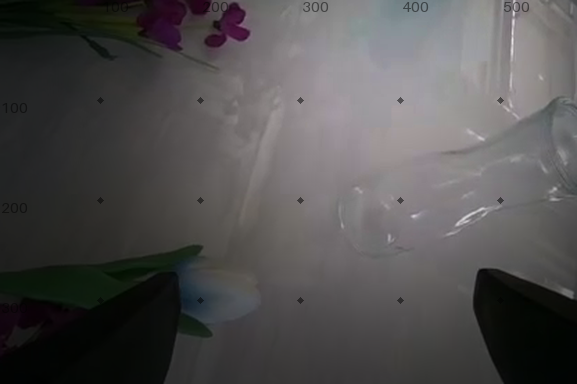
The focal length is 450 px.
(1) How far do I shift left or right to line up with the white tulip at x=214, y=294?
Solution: 4.2 cm to the left
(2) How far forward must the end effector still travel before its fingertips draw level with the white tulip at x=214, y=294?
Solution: about 9.9 cm
